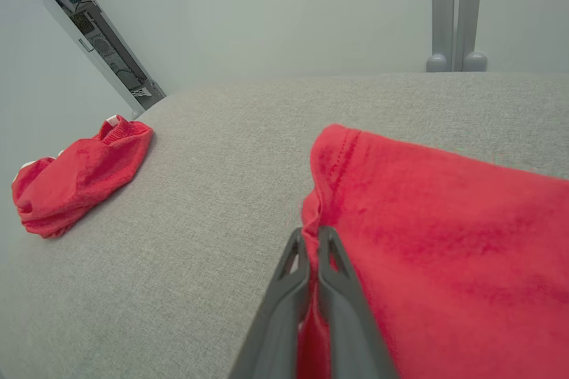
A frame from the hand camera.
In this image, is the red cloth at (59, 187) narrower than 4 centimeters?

Nope

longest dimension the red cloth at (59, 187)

18.8 centimeters

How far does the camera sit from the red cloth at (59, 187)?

34.8 centimeters

